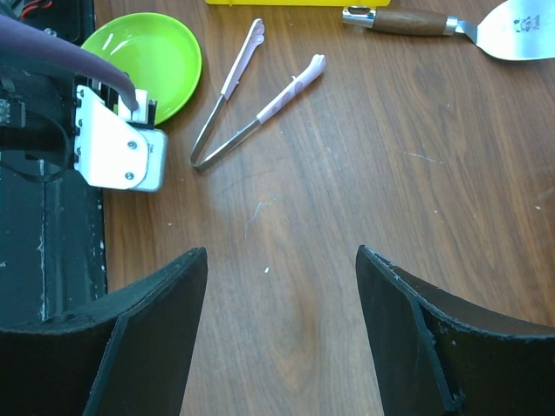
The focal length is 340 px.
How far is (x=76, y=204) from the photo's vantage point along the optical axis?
1.199 ft

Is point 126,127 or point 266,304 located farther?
point 266,304

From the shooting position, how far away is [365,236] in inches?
13.08

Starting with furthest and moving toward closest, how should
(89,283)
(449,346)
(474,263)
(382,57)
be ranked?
(382,57), (89,283), (474,263), (449,346)

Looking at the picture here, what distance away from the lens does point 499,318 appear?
0.073 m

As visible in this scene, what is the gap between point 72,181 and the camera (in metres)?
0.373

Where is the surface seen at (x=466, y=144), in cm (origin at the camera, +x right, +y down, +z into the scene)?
(19.4, -6.5, 34.7)

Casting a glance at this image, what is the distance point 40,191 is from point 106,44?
18.5 centimetres

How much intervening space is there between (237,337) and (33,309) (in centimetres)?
20.6

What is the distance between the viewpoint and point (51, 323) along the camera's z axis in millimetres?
70

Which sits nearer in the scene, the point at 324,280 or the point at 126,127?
the point at 126,127

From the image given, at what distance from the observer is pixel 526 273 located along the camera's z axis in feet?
1.018

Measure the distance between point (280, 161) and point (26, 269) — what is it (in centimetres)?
28.1

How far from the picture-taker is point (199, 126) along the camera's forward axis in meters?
0.379

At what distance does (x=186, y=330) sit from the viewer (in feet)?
0.386

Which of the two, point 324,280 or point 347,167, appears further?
point 347,167

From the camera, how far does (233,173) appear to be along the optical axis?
362mm

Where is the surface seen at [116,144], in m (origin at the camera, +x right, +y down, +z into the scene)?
(-0.102, -0.040, 0.219)

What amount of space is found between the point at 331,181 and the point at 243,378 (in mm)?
205

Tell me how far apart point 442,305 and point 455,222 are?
280 millimetres

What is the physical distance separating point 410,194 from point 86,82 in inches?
11.53

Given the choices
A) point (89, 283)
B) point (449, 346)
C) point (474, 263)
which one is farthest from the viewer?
point (89, 283)

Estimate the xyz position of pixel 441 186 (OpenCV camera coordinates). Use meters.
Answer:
(0.163, -0.022, 0.338)
